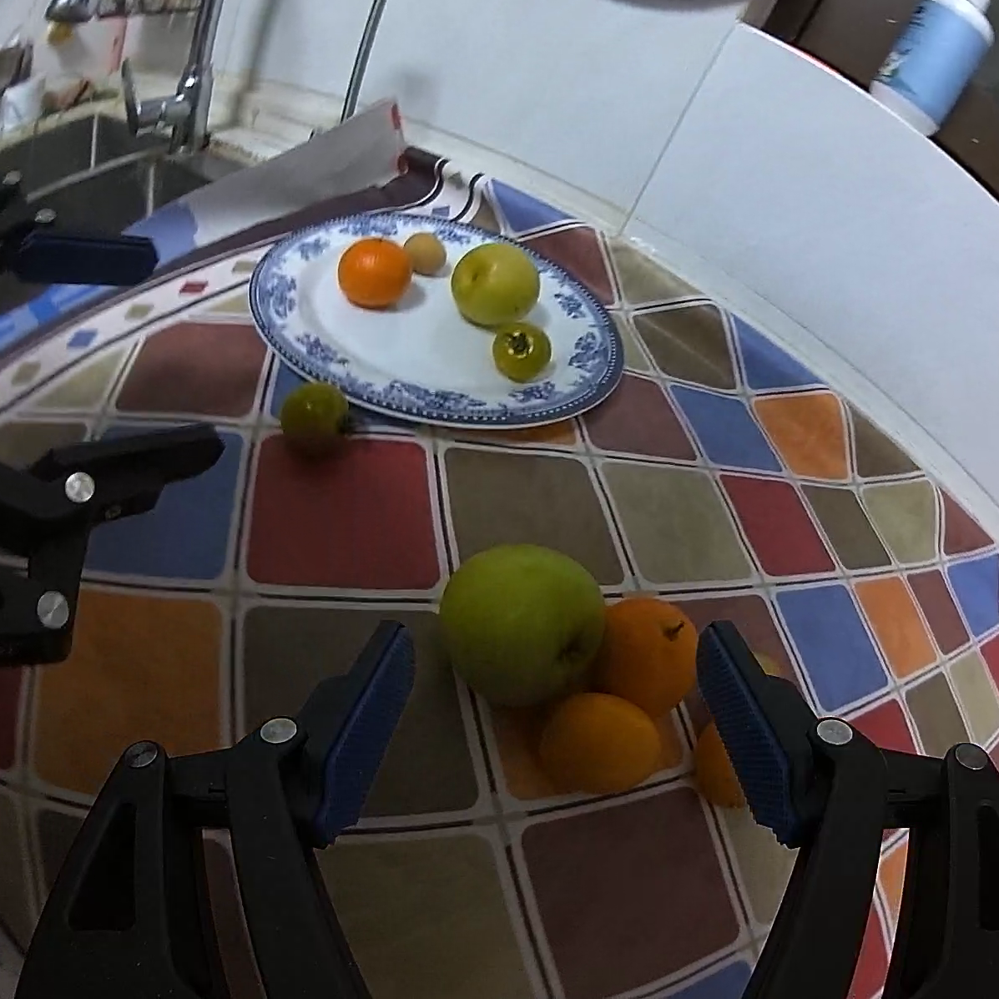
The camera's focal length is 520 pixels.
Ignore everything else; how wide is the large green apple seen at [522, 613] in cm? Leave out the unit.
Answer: 4.7
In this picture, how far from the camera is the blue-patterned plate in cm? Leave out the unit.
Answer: 24.6
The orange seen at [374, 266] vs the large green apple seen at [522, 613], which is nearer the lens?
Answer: large green apple
